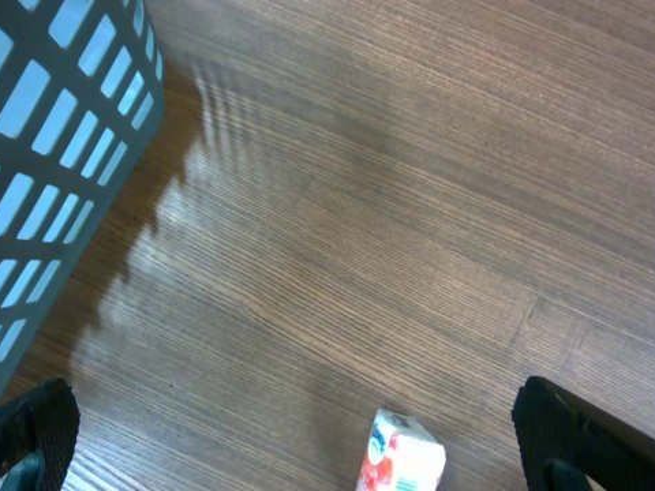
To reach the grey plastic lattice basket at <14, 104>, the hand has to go left.
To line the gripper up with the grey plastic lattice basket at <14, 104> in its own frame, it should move 0.093 metres to the left and 0.051 metres up.
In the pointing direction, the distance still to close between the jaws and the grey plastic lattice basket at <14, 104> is 0.079 metres.
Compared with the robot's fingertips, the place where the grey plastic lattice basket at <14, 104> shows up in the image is higher.
